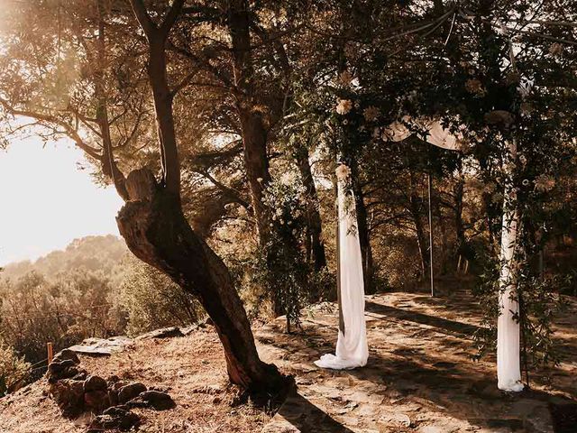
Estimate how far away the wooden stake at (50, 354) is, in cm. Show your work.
Endpoints: (49, 341), (50, 362)
Real span ≈ 39.8 cm
Span in pixels = √((50 - 49)² + (362 - 341)²) = 21 px
Focal length ≈ 510 px
Depth = focal length × real span / span in pixels = 510 × 39.8 / 21 = 966.6 cm
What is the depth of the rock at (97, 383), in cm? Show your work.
Endpoints: (83, 383), (107, 383)
Real span ≈ 29.7 cm
Span in pixels = 107 - 83 = 24 px
Depth = focal length × real span / span in pixels = 510 × 29.7 / 24 = 631.1 cm
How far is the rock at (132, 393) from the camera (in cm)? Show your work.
Endpoints: (118, 401), (145, 386)
Real span ≈ 38.4 cm
Span in pixels = √((145 - 118)² + (401 - 386)²) = 31 px
Depth = focal length × real span / span in pixels = 510 × 38.4 / 31 = 631.7 cm
